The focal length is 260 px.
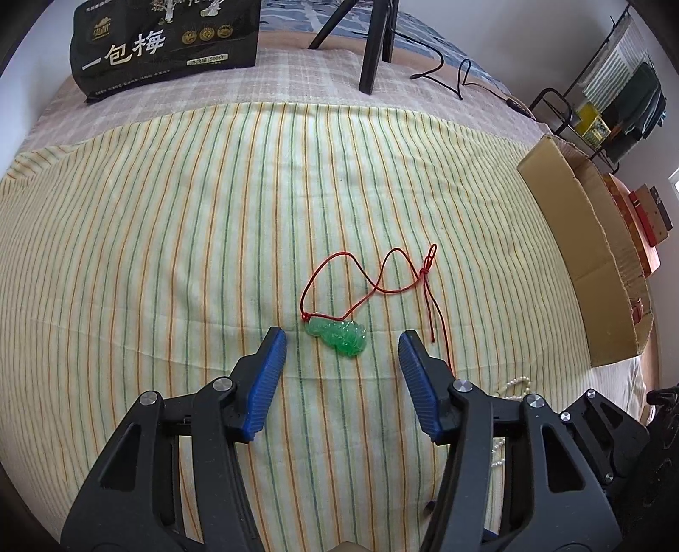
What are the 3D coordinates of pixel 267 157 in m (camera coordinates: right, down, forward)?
(-0.048, -0.073, 0.158)

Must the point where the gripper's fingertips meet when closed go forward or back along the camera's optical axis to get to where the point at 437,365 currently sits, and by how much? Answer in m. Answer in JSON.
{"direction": "back", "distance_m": 0.043}

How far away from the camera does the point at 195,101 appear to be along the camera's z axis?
0.172 meters

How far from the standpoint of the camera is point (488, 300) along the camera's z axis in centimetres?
15.3

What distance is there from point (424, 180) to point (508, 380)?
0.510 feet

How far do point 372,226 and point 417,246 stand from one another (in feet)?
0.099

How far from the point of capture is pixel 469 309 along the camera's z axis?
0.147 meters

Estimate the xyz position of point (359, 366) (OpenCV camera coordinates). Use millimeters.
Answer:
(9, 47, 121)

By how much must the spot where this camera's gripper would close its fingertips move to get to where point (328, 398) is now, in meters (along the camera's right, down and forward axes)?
(-0.005, 0.026, -0.020)

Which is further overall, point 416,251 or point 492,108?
point 492,108

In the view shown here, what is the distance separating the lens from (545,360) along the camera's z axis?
14.7 centimetres

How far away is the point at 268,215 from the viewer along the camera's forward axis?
0.464 feet

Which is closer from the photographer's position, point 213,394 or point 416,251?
point 213,394

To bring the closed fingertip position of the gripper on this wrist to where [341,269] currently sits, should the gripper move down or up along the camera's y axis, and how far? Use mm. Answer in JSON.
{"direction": "up", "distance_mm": 34}

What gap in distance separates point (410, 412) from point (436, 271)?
8.2cm

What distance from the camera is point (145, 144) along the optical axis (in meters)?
0.141

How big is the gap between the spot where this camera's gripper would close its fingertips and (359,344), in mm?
12

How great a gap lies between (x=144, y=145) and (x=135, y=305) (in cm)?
12.7

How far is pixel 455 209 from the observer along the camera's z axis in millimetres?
180

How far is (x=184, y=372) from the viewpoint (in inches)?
3.88

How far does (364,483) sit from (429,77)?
17.59 inches

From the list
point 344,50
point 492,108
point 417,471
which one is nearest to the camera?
point 417,471

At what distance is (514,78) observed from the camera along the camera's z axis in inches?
47.65

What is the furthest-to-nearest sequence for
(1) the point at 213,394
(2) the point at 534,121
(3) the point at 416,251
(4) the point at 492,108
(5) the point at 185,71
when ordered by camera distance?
(2) the point at 534,121, (4) the point at 492,108, (5) the point at 185,71, (3) the point at 416,251, (1) the point at 213,394

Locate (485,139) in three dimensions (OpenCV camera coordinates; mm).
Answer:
(170, -150, 246)

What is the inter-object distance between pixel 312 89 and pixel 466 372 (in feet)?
0.867

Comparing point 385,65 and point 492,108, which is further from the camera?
point 492,108
